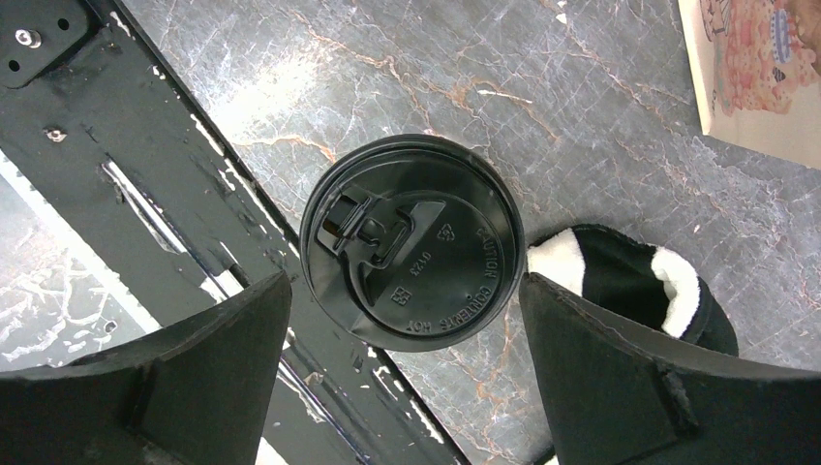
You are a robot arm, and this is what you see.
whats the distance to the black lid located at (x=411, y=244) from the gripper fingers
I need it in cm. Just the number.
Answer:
1.6
